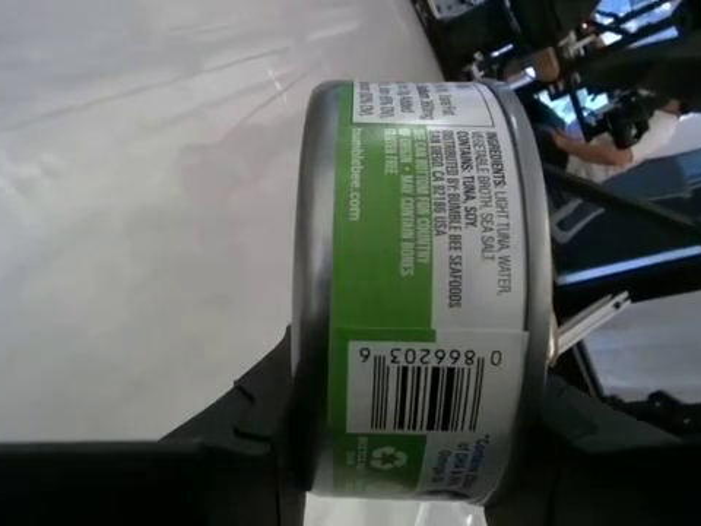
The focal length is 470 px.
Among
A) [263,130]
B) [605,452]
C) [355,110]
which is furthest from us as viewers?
[263,130]

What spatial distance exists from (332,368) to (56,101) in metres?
0.174

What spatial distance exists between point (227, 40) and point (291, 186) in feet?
0.299

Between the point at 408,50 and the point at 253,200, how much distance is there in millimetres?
345

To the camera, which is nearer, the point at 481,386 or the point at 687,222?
the point at 481,386

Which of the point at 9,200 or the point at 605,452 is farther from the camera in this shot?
the point at 9,200

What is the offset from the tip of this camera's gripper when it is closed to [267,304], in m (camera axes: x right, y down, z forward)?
(-0.049, 0.001, 0.130)

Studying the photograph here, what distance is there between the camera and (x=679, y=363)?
2313mm

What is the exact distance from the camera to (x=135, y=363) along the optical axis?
0.174 metres

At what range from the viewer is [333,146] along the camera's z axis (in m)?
0.073

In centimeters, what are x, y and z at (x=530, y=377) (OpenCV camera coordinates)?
(2.5, 1.6, 6.7)

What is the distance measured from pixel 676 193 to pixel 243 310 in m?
2.936

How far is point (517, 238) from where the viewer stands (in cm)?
6.8

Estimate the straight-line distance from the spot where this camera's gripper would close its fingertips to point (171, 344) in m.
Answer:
0.113

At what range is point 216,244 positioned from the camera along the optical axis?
22.3cm

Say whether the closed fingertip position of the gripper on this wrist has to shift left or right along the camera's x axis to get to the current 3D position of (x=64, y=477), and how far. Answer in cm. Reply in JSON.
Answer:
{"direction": "left", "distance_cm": 2.9}

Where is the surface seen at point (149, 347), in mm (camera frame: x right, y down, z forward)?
(-78, 33, 181)

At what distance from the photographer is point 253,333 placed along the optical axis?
22.6 cm

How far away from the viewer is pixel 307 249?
0.069 meters

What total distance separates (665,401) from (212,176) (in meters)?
0.733

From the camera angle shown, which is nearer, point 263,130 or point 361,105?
point 361,105

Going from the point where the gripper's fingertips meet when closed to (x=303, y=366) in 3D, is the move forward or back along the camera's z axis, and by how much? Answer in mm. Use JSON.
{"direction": "back", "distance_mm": 41}

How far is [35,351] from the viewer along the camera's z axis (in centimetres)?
14.8

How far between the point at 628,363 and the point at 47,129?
281.6 cm

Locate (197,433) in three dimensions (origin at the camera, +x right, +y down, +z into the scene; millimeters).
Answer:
(-20, 22, 60)

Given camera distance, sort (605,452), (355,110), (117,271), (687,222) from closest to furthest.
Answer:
(605,452), (355,110), (117,271), (687,222)

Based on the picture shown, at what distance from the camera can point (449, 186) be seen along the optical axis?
0.070 m
